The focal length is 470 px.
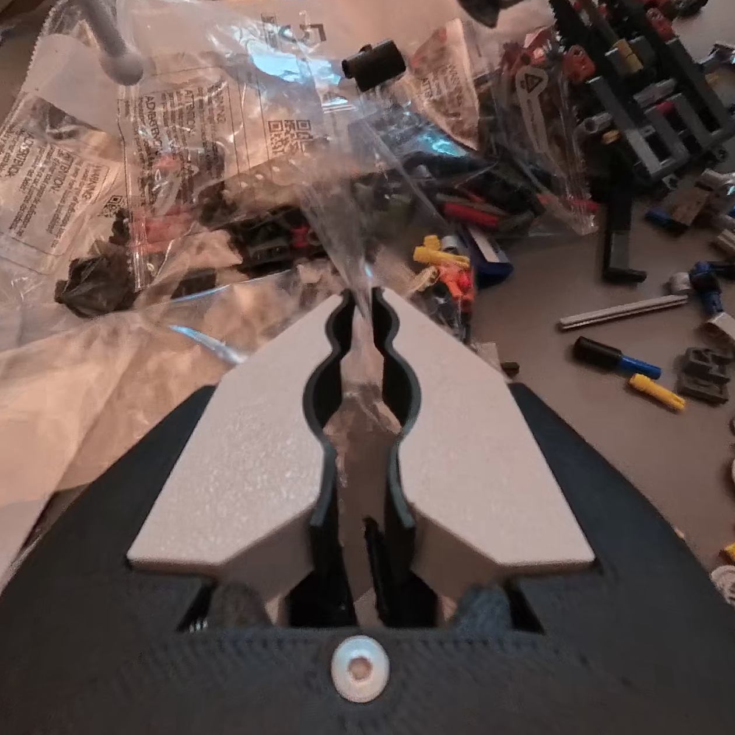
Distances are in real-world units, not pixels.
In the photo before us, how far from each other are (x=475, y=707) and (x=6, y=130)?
0.254 m

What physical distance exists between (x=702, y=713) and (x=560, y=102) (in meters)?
0.224

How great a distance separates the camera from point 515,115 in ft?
0.667

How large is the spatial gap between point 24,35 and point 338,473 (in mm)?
319

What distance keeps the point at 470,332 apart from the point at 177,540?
151 millimetres

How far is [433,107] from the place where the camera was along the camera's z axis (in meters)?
0.191

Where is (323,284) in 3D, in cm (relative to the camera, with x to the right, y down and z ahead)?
(-1.7, -3.3, 18.3)

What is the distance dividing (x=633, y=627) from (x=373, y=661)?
0.032 metres

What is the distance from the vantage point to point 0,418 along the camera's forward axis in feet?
0.591

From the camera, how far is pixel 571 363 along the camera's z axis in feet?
0.624

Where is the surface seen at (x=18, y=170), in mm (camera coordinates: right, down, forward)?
(-146, -83, 191)

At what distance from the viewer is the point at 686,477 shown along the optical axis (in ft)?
0.570

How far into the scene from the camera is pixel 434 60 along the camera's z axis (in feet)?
0.630

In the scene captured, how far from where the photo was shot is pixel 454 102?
0.623 feet

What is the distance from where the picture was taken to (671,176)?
21.1 cm

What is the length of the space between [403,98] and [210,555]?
19.3 cm

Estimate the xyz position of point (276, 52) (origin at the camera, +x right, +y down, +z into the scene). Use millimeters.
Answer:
(-39, -135, 193)

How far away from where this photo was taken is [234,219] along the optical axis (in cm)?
17.7
